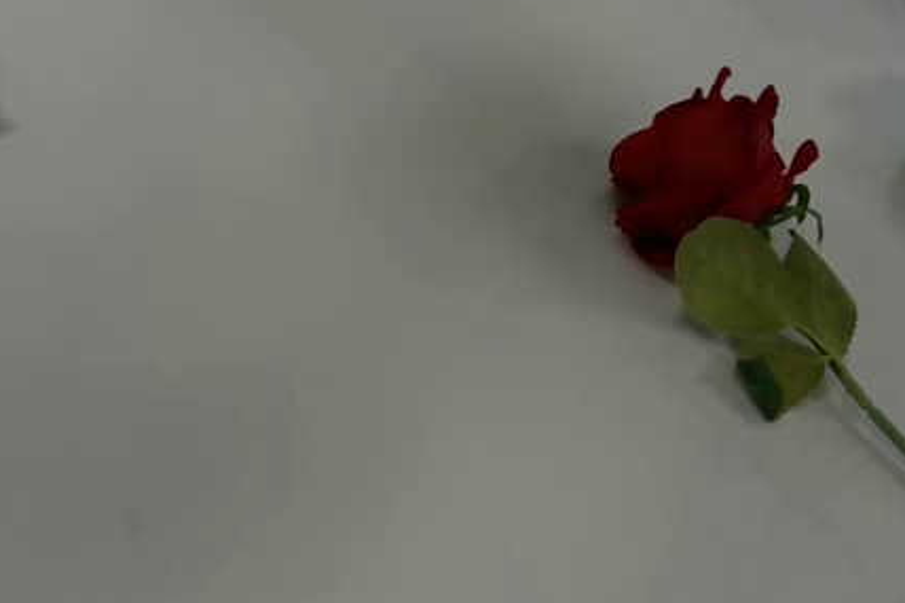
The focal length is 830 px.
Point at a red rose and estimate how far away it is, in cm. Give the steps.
Location: (688, 166)
Edge pixels: (619, 227), (773, 125)
Size in the image = √((773 - 619)² + (227 - 125)²) = 185 px
True size ≈ 7.3 cm
Distance from the camera = focal length · true size / size in the image = 830 · 7.3 / 185 = 32.8 cm
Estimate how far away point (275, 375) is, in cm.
28.0
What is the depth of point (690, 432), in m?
0.324
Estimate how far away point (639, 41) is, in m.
0.444
